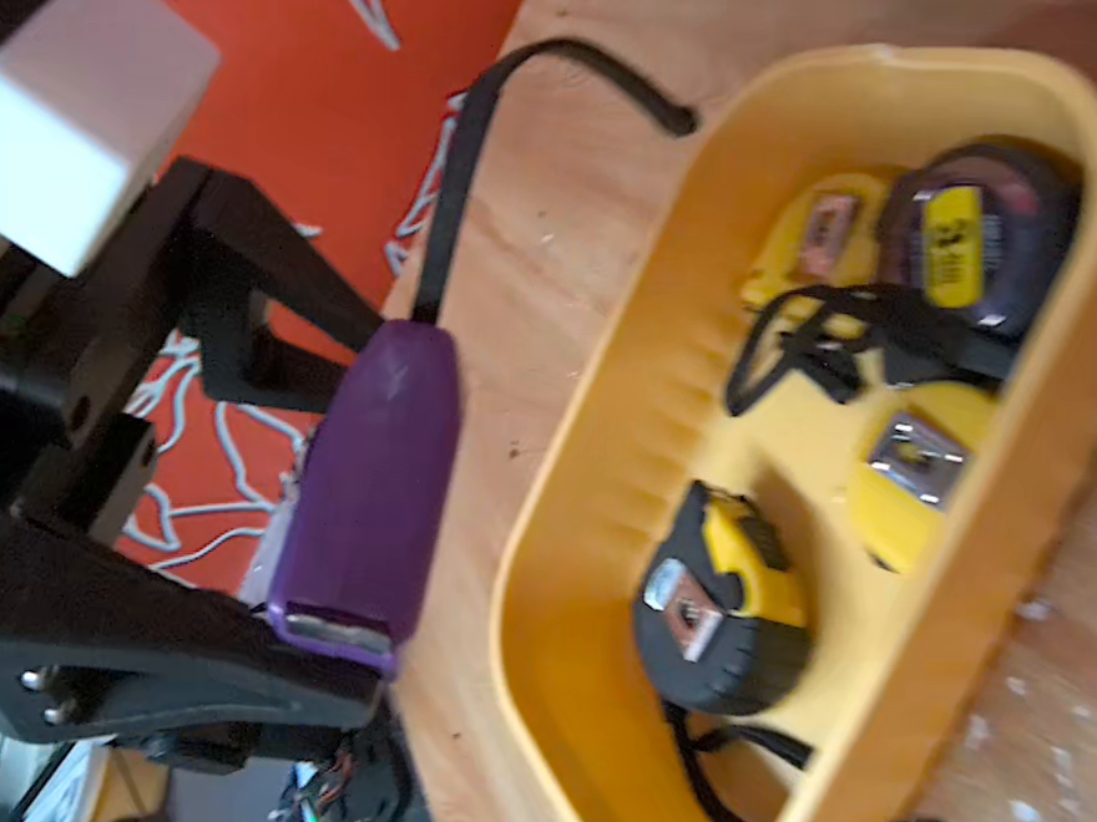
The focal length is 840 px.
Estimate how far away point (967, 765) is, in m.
0.24
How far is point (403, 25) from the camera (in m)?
0.71
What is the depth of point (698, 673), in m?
0.28
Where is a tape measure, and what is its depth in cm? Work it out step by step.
Location: (721, 617)
Edges: (645, 578), (809, 636)
Size in the image = √((809 - 645)² + (636 - 578)²) = 174 px
Real size ≈ 6.1 cm
Depth = focal length · real size / size in the image = 840 · 6.1 / 174 = 29.4 cm
